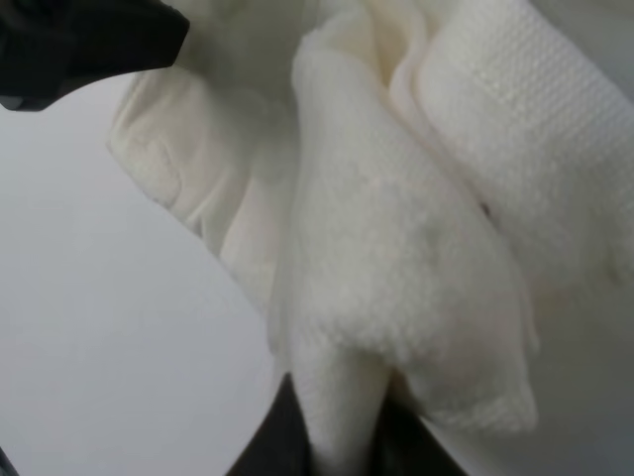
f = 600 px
Operator: What is the depth value of the spot at pixel [188, 300]?
Options: 26 cm | 38 cm
Robot: 26 cm
Operator: Determine whether the spot at pixel [202, 271] is positioned at a distance of less than 12 cm from the camera.
Options: Yes | No
Robot: No
Operator: How far is the spot at pixel [234, 354] from where the picture was taken?
Options: 12 cm | 25 cm
Robot: 25 cm
Operator: Depth estimate for the spot at pixel [116, 341], please.
Options: 30 cm | 51 cm | 17 cm | 89 cm
Robot: 30 cm
Operator: How far away does the spot at pixel [29, 285] sit from the point where this was shot?
Options: 19 cm | 106 cm | 34 cm | 60 cm
Robot: 34 cm
Operator: depth of the spot at pixel [86, 445]
Options: 49 cm | 32 cm
Robot: 32 cm
Operator: Quick one: depth of the spot at pixel [99, 152]?
Options: 29 cm | 51 cm
Robot: 29 cm
